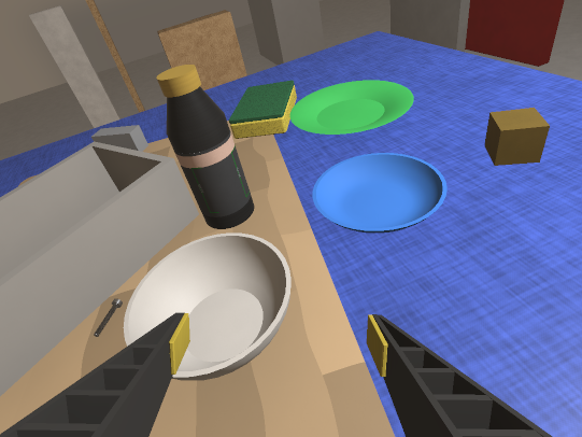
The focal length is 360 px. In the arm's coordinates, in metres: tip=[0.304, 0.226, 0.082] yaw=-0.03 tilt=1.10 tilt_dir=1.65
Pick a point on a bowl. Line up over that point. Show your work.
Bowl: pixel (216, 300)
Where the gripper would land, going straight down: (309, 411)
Offset right in the picture ≈ -0.063 m
Offset up in the picture ≈ 0.078 m
Picture right, in the arm's axes = (cos(yaw), sin(yaw)) = (cos(-0.03), sin(-0.03)) = (1.000, -0.030)
Picture up, in the arm's axes = (-sin(yaw), cos(yaw)) = (0.030, 1.000)
Move = offset right * picture right + offset up * picture up = -0.063 * (1.000, -0.030) + 0.078 * (0.030, 1.000) = (-0.061, 0.080) m
Target = tip + move = (0.304, 0.226) + (-0.061, 0.080) = (0.243, 0.306) m
Length of the move = sqrt((-0.061)^2 + 0.080^2) = 0.101 m
Lined up before the move (within 0.02 m)? 0.101 >= 0.02, so no
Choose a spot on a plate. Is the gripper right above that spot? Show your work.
Plate: pixel (352, 107)
Where the gripper would land, going straight down: (309, 411)
Offset right in the picture ≈ 0.079 m
Offset up in the picture ≈ 0.361 m
Picture right, in the arm's axes = (cos(yaw), sin(yaw)) = (cos(-0.03), sin(-0.03)) = (1.000, -0.030)
Picture up, in the arm's axes = (-sin(yaw), cos(yaw)) = (0.030, 1.000)
Move = offset right * picture right + offset up * picture up = 0.079 * (1.000, -0.030) + 0.361 * (0.030, 1.000) = (0.090, 0.359) m
Target = tip + move = (0.304, 0.226) + (0.090, 0.359) = (0.394, 0.585) m
Length of the move = sqrt(0.090^2 + 0.359^2) = 0.370 m
Lined up (within 0.02 m)? 0.370 >= 0.02, so no
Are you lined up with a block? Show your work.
Block: pixel (515, 137)
Where the gripper would land, going straight down: (309, 411)
Offset right in the picture ≈ 0.189 m
Offset up in the picture ≈ 0.190 m
Picture right, in the arm's axes = (cos(yaw), sin(yaw)) = (cos(-0.03), sin(-0.03)) = (1.000, -0.030)
Picture up, in the arm's axes = (-sin(yaw), cos(yaw)) = (0.030, 1.000)
Move = offset right * picture right + offset up * picture up = 0.189 * (1.000, -0.030) + 0.190 * (0.030, 1.000) = (0.195, 0.184) m
Target = tip + move = (0.304, 0.226) + (0.195, 0.184) = (0.499, 0.410) m
Length of the move = sqrt(0.195^2 + 0.184^2) = 0.268 m
Lined up (within 0.02 m)? 0.268 >= 0.02, so no
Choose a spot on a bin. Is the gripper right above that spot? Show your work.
Bin: pixel (57, 272)
Where the gripper would land, going straight down: (309, 411)
Offset right in the picture ≈ -0.170 m
Offset up in the picture ≈ 0.086 m
Picture right, in the arm's axes = (cos(yaw), sin(yaw)) = (cos(-0.03), sin(-0.03)) = (1.000, -0.030)
Picture up, in the arm's axes = (-sin(yaw), cos(yaw)) = (0.030, 1.000)
Move = offset right * picture right + offset up * picture up = -0.170 * (1.000, -0.030) + 0.086 * (0.030, 1.000) = (-0.167, 0.091) m
Target = tip + move = (0.304, 0.226) + (-0.167, 0.091) = (0.137, 0.317) m
Length of the move = sqrt((-0.167)^2 + 0.091^2) = 0.190 m
Lined up (within 0.02 m)? 0.190 >= 0.02, so no
